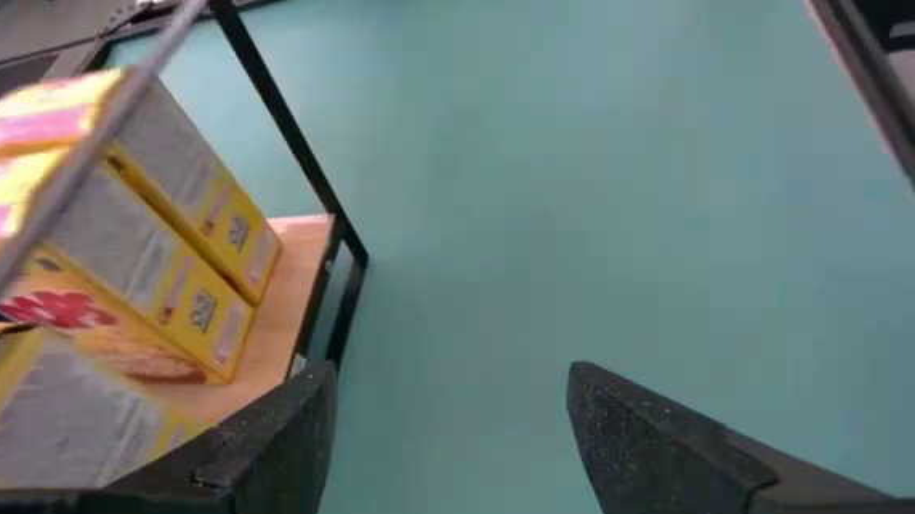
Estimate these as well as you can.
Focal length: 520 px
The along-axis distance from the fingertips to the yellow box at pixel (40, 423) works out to 20 mm.
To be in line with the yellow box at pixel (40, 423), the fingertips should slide 108 mm left.
